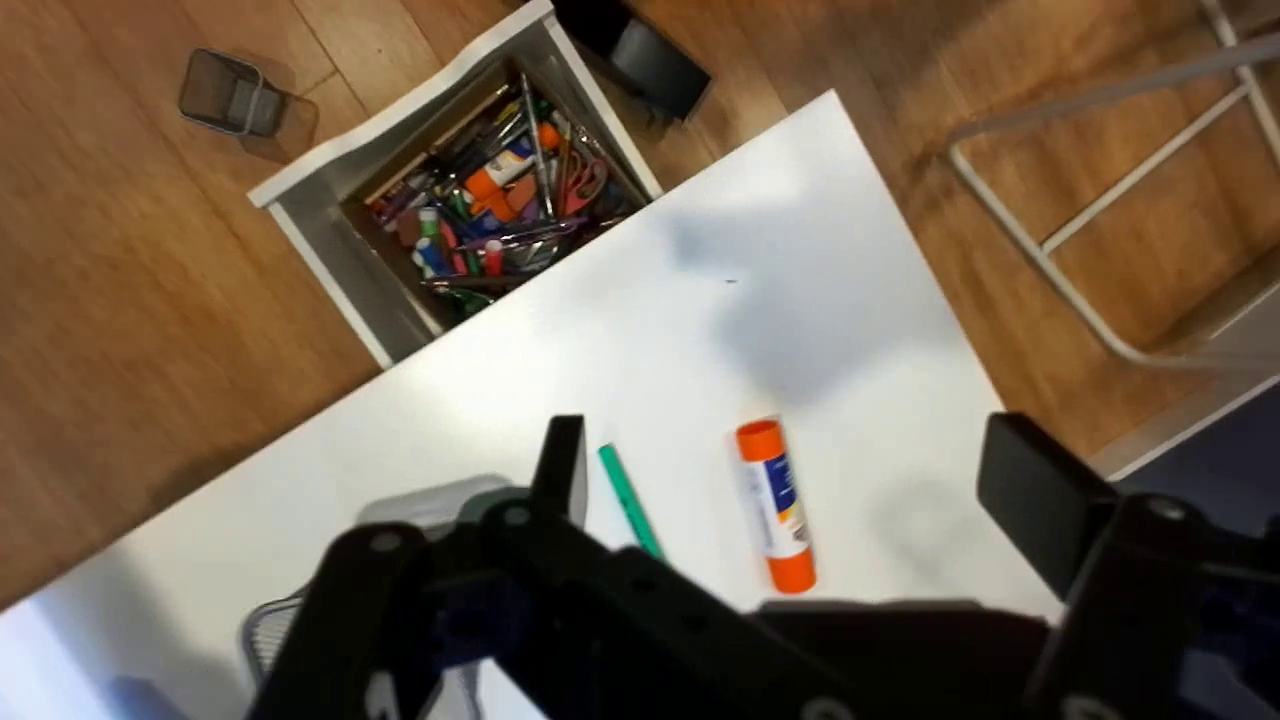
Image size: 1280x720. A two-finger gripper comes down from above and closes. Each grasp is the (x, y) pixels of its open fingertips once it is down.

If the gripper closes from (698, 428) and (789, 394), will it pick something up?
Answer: No

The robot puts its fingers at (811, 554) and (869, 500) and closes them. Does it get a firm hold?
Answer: No

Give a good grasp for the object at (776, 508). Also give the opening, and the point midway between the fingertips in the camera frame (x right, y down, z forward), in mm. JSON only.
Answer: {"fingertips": [[739, 511], [812, 492]], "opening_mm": 46, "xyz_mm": [81, 84, 452]}

